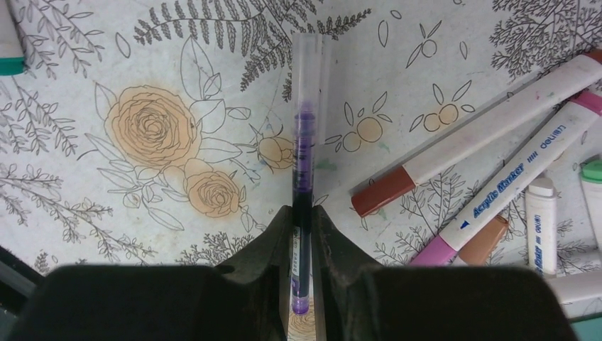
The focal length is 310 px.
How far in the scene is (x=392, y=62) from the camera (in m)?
0.13

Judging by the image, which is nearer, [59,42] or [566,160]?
[59,42]

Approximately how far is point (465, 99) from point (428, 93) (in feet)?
0.06

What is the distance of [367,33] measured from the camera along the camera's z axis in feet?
0.41

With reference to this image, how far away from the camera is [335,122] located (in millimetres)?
140

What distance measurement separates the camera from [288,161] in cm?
14.8

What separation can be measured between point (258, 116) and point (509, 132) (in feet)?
0.39

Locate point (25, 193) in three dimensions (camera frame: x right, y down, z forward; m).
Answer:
(-0.138, 0.010, 0.150)

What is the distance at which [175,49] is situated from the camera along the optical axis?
0.12 m

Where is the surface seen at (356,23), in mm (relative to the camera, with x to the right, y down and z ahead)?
(21, -60, 123)

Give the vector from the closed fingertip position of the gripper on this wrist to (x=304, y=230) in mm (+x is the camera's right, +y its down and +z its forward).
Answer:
(1, 7, -13)

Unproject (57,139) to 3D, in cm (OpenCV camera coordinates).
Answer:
(-11.2, -1.6, 13.9)

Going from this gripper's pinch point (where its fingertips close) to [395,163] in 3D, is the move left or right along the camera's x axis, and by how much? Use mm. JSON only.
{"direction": "right", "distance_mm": 45}

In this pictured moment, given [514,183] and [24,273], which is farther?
[24,273]

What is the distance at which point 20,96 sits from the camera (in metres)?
0.13

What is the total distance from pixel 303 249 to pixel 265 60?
8.4 cm

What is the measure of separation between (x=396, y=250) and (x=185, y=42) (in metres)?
0.15

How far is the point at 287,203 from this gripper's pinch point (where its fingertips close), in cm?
1.2

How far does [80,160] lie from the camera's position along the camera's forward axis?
144mm

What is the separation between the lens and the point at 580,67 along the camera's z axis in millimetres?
125

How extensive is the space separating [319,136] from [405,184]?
4.6 centimetres

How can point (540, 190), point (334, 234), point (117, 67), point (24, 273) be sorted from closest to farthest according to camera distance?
point (334, 234)
point (117, 67)
point (540, 190)
point (24, 273)

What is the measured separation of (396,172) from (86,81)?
0.14 metres

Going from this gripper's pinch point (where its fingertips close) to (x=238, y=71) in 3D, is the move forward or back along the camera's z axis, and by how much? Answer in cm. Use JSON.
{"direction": "back", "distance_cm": 2.0}

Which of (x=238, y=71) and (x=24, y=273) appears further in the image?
(x=24, y=273)

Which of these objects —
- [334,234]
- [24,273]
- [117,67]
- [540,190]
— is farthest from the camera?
[24,273]

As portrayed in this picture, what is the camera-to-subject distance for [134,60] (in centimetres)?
12.5
